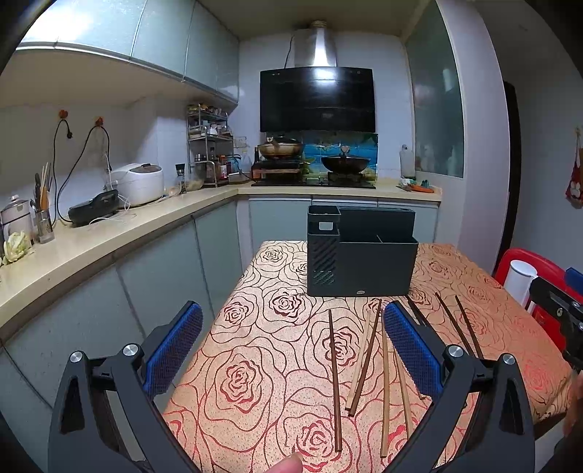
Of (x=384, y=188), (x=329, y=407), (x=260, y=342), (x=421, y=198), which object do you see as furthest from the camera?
(x=384, y=188)

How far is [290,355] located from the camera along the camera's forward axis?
0.941 ft

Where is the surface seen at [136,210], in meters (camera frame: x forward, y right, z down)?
(0.817, -0.685, -0.138)

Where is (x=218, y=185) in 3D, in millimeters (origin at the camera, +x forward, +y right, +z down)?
(1394, -479, -368)

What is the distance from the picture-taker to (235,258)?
52.20 inches

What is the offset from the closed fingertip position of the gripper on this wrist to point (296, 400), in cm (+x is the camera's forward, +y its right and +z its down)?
(8.4, 0.7, 15.1)

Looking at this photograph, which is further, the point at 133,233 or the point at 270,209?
the point at 270,209

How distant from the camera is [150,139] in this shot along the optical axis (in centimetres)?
101.1

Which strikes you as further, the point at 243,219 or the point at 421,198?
the point at 243,219

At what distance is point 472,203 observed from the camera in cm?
79.0

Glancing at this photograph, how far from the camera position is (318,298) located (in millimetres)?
423

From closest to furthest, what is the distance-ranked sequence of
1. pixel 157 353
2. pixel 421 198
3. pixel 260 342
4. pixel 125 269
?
1. pixel 157 353
2. pixel 260 342
3. pixel 125 269
4. pixel 421 198

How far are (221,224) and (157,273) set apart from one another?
52.2 cm

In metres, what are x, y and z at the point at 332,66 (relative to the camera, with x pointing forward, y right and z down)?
(1.255, 0.300, -1.279)

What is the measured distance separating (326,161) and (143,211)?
1.063 m

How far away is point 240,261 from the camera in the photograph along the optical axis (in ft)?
4.626

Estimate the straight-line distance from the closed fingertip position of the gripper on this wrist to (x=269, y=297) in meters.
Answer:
0.307

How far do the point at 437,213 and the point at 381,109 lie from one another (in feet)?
3.033

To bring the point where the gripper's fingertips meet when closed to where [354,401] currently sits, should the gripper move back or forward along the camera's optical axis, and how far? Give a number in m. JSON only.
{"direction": "forward", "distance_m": 0.074}

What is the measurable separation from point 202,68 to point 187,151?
57.7 centimetres

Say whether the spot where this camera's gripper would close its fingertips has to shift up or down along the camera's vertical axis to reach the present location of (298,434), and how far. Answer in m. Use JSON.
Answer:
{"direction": "down", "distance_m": 0.167}

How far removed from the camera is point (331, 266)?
401 mm

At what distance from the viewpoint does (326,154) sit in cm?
162.1

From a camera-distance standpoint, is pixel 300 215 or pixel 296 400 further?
pixel 300 215

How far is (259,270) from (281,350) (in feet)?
0.859

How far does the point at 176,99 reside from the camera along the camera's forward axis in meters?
1.071

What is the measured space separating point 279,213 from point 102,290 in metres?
0.993
